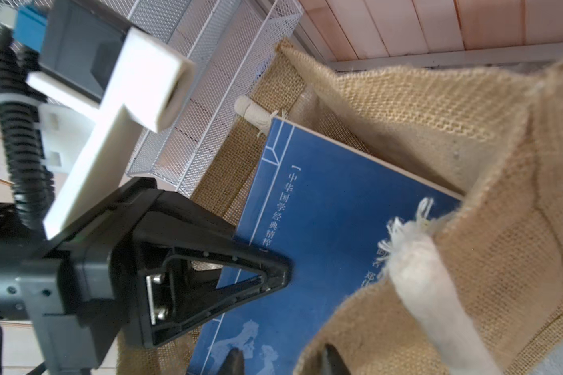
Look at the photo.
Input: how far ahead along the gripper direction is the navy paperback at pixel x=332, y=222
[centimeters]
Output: About 5.6 centimeters.
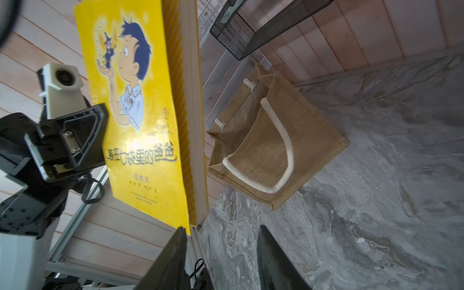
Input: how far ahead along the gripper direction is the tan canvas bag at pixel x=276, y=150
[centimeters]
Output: About 26.4 centimeters.
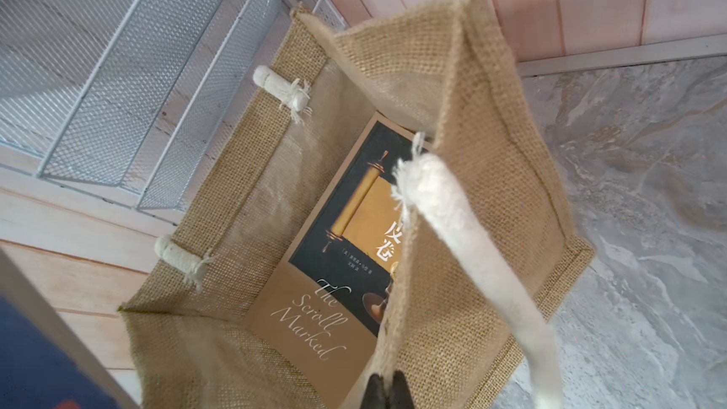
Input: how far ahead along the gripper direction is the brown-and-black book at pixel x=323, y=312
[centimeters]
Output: About 11.9 centimeters.
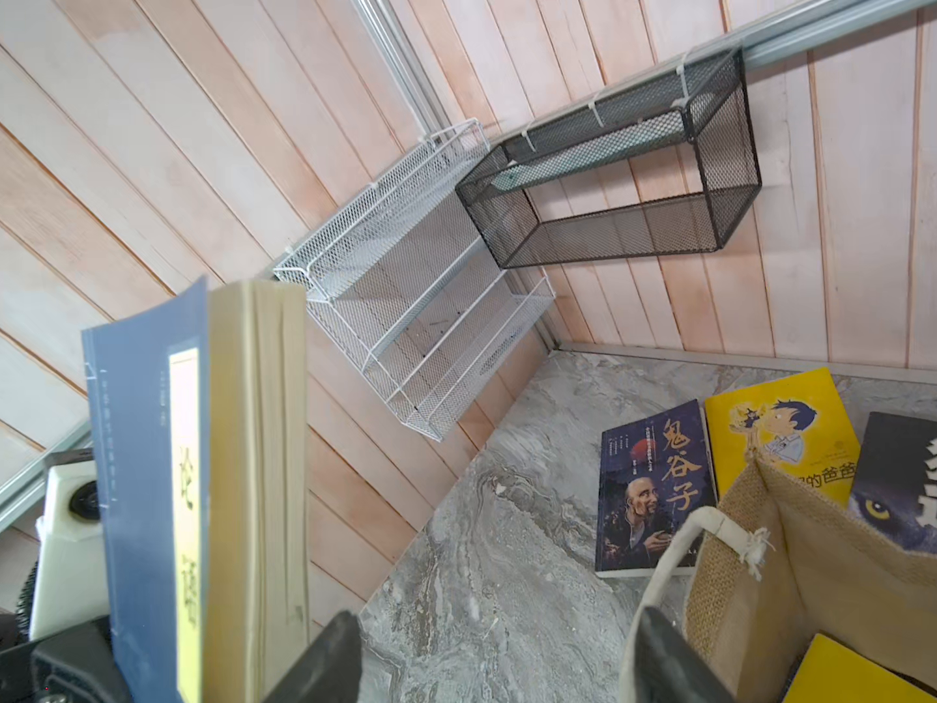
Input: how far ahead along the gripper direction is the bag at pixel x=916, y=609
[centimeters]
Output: About 11.9 centimeters.
